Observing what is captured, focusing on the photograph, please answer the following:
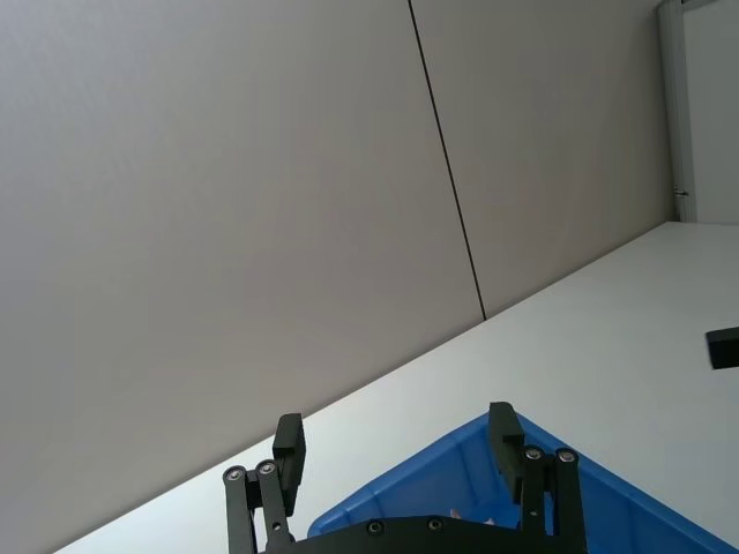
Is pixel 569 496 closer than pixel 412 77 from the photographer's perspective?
Yes

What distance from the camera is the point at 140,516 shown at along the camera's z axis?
0.46 m

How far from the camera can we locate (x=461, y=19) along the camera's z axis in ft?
1.87

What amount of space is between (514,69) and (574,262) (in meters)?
0.31

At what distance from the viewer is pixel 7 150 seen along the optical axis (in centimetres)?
39.7

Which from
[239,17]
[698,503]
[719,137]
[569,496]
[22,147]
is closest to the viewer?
[569,496]

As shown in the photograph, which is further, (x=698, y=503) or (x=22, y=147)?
(x=22, y=147)

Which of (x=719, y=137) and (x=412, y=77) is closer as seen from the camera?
(x=412, y=77)

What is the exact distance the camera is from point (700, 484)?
0.33m

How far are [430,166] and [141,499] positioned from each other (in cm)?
50.8

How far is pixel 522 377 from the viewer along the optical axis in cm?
50.5

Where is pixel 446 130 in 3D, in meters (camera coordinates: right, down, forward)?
(0.097, -0.180, 0.587)

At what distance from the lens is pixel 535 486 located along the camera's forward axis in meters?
0.14

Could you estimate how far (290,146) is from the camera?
0.50 m

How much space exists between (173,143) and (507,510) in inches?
17.65

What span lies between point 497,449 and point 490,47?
1.867 ft

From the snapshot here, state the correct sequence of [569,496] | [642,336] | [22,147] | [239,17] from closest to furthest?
[569,496]
[22,147]
[239,17]
[642,336]

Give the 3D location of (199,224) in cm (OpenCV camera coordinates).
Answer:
(-18.0, -4.8, 47.4)

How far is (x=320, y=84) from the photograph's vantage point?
50.8 centimetres

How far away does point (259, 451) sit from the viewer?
514mm

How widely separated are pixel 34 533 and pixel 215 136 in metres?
0.43

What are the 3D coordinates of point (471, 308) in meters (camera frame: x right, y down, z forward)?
(0.143, 0.055, 0.649)

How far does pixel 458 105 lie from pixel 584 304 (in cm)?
31.6
